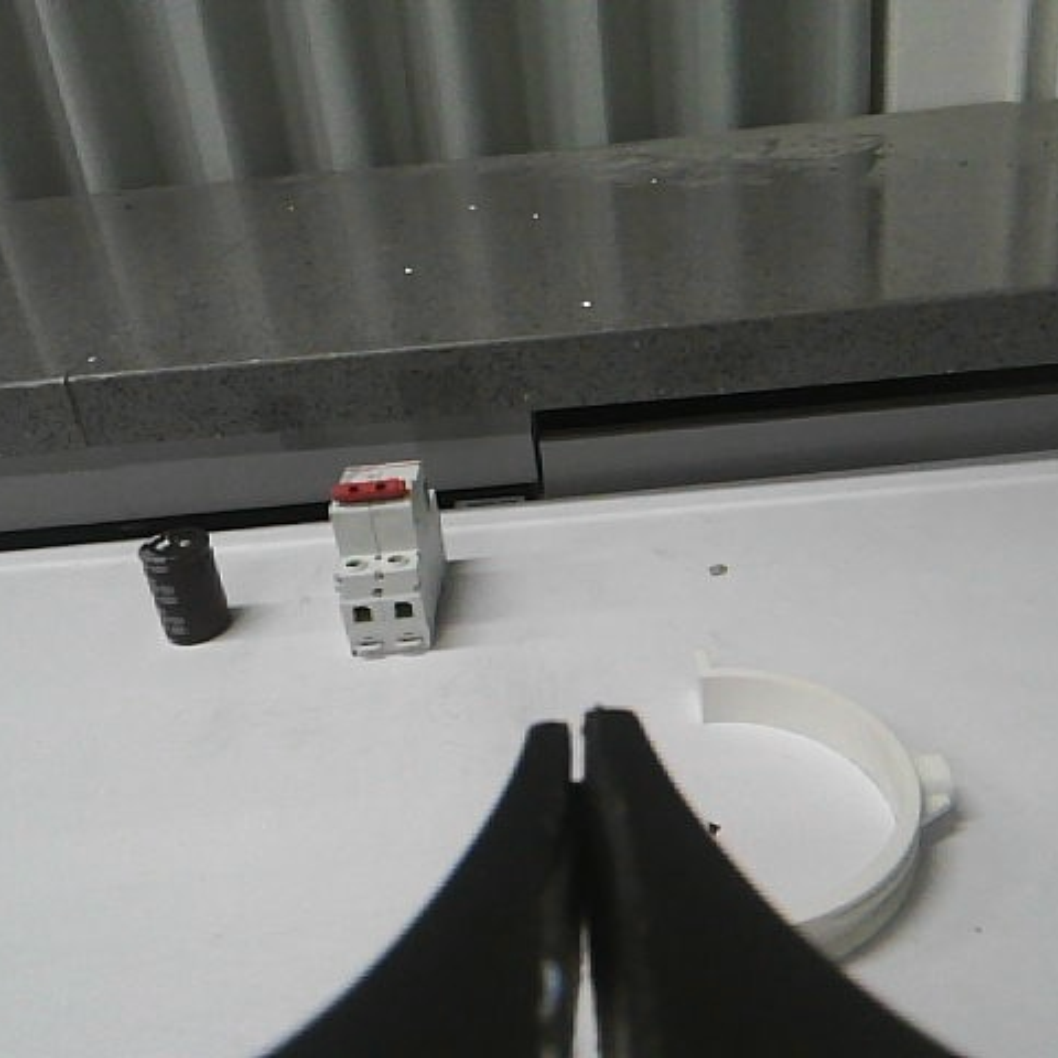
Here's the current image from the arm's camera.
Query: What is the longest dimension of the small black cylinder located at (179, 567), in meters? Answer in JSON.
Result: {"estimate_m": 0.052}
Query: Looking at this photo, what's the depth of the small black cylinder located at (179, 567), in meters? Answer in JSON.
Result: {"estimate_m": 0.478}
